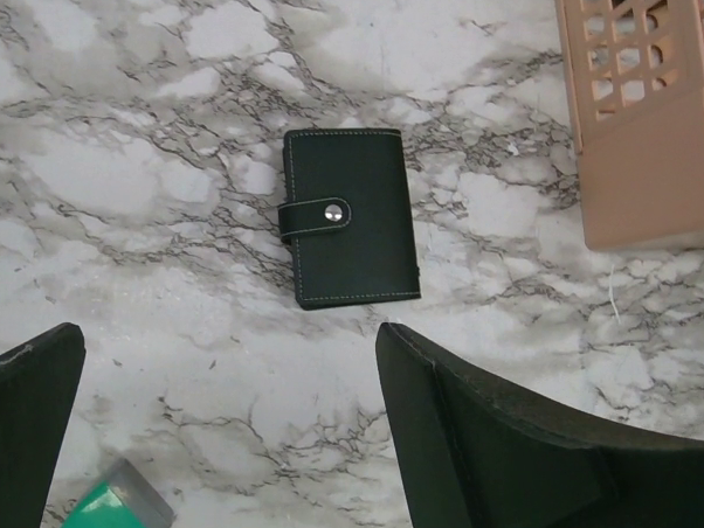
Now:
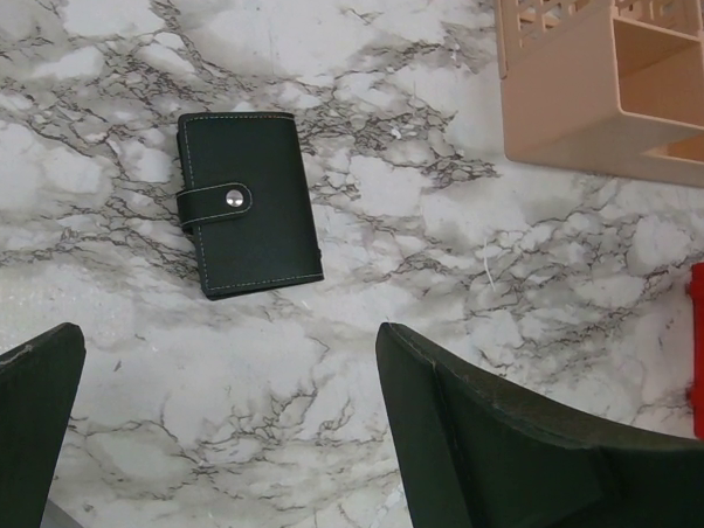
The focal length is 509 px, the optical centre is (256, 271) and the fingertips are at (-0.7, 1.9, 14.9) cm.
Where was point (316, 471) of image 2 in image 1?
[399, 491]
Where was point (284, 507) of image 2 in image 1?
[363, 522]
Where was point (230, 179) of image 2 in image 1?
[331, 194]
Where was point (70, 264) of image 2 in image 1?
[177, 267]
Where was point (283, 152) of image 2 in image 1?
[386, 168]
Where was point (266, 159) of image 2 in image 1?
[367, 175]
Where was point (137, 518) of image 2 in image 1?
[219, 508]
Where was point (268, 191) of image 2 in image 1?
[367, 207]
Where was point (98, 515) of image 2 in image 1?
[185, 500]
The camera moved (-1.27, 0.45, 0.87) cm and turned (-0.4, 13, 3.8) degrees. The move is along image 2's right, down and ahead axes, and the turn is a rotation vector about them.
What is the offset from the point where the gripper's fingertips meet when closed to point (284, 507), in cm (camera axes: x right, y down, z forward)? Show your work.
Match in image 1: (363, 522)
Lens distortion: small
With the camera's turn undone = (363, 522) rotated by (0.4, -13, -3.8) degrees = (262, 508)
Shift in x = 262 - 284 = -22 px
Pixels from centre = 262 - 256 = 6 px
Depth = (focal length * move right - pixels from centre * move ahead) / shift = (509 * (-1.27) - 6 * 0.87) / (-22) = (-646.43 - 5.22) / (-22) = -651.65 / (-22) = 29.6 cm
Right of the camera ~ 1.6 cm
Down from the camera ~ 13.9 cm
Offset = (right, down, depth) - fingertips = (1.6, 13.9, 29.6) - (-0.7, 1.9, 14.9) = (2.3, 12.0, 14.7) cm
Is that point where the fingertips would close? no
